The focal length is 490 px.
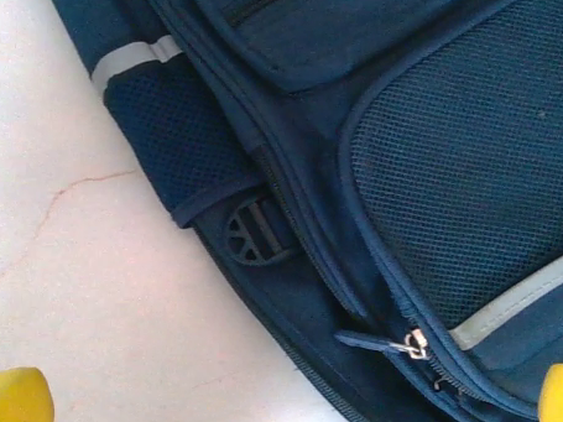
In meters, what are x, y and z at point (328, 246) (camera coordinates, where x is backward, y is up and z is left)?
(-0.195, -0.014, -0.019)

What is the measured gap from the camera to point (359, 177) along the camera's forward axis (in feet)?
0.628

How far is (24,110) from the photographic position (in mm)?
248

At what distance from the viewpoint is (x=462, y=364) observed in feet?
0.586

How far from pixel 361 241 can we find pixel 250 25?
10.1cm

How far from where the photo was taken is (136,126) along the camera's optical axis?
0.713 ft

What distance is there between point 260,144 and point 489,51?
3.95 inches

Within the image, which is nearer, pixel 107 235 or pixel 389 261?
pixel 389 261

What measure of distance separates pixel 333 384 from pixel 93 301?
0.400 ft

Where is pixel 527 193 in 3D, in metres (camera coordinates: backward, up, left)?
(-0.190, 0.007, -0.097)

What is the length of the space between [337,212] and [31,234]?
152mm

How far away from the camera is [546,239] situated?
0.611 ft

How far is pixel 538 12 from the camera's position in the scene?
19.8cm

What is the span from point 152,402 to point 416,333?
0.438 ft

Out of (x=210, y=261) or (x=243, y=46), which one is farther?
(x=210, y=261)

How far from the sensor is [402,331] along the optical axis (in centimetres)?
19.7

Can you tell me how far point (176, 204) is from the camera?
0.214 metres

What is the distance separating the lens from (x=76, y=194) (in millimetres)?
244

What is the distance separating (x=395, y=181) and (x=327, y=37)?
0.225ft

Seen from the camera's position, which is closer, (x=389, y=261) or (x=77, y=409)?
(x=389, y=261)

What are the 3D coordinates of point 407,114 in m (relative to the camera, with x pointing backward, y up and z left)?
(-0.193, 0.038, -0.050)
